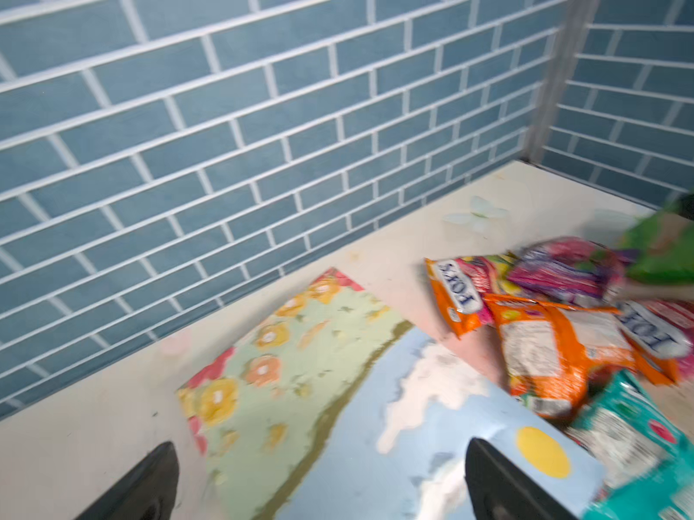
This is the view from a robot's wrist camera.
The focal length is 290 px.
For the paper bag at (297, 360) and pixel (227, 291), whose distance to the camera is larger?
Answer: pixel (227, 291)
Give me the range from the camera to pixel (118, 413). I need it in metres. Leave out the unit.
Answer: 0.368
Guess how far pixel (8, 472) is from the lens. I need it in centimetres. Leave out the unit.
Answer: 32.2
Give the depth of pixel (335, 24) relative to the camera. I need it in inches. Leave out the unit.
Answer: 15.7
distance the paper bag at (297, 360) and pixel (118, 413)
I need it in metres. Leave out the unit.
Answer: 0.315
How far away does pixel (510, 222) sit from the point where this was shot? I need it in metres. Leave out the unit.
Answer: 0.575
